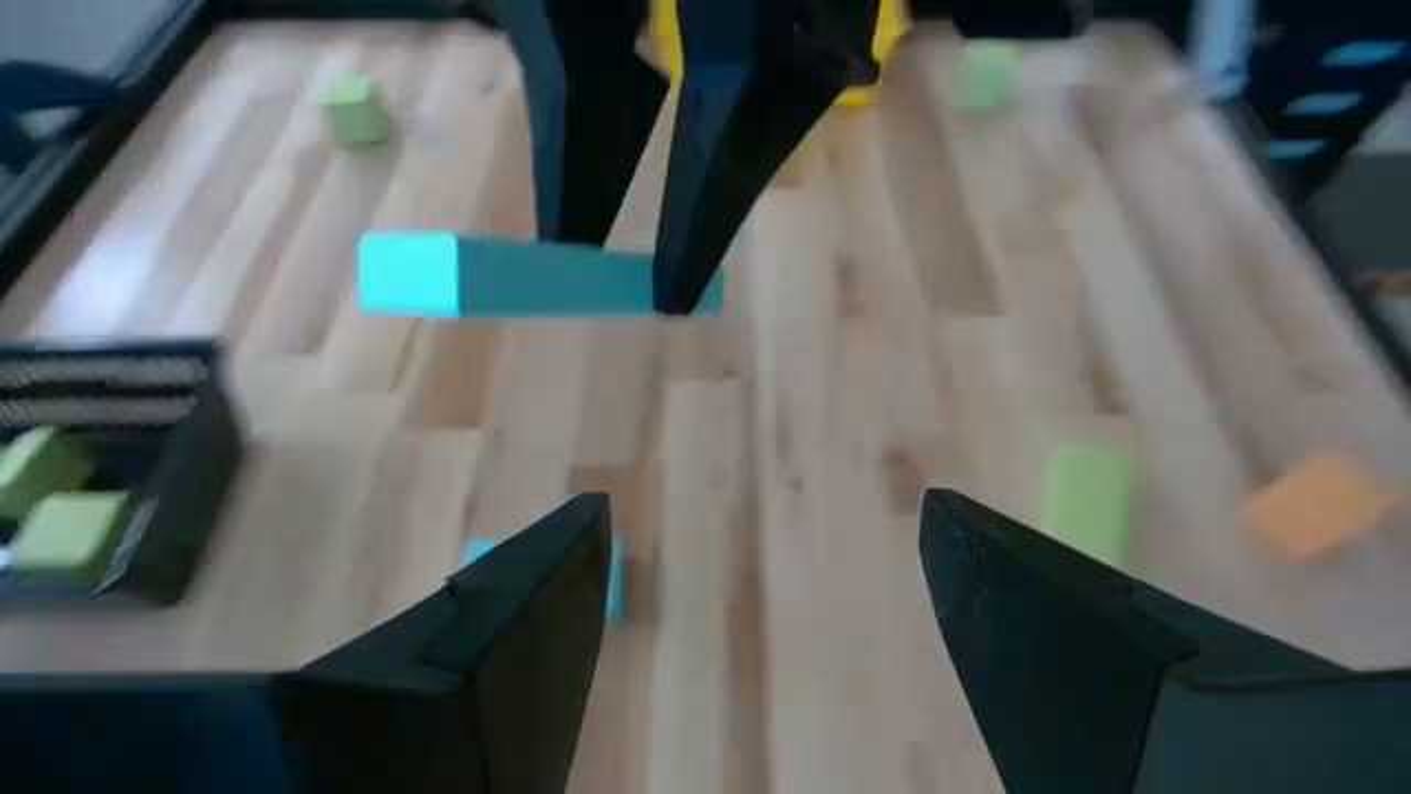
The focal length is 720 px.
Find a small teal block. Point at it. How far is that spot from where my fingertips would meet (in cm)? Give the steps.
Where the fingertips would meet: at (777, 528), depth ≈ 11.0 cm
Small teal block: at (433, 274), depth ≈ 11.7 cm
Ahead = object depth - fingertip depth = 11.7 - 11.0 = 0.7 cm
Right of the fingertips ≈ -5.6 cm
Down from the fingertips ≈ -4.0 cm
Straight-line distance = sqrt(ahead^2 + right^2 + down^2) = sqrt(0.7^2 + (-5.6)^2 + (-4.0)^2) = 6.9 cm
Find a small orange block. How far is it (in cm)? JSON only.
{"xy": [1330, 499], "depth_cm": 28.1}
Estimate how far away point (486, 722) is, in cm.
6.0
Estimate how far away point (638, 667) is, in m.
0.27
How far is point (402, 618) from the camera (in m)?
0.07
